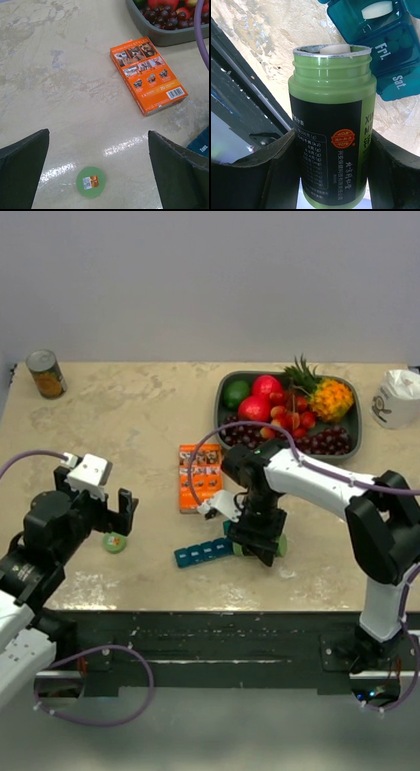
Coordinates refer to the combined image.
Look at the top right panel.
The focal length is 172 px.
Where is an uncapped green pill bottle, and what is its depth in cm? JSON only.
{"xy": [331, 126], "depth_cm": 8.7}
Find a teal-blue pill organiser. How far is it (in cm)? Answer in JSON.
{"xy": [393, 39], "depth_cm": 10.2}
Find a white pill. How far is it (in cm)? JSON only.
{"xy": [377, 9], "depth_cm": 10.4}
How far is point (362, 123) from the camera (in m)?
0.092
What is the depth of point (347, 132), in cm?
9.0
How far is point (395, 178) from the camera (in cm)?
7.0
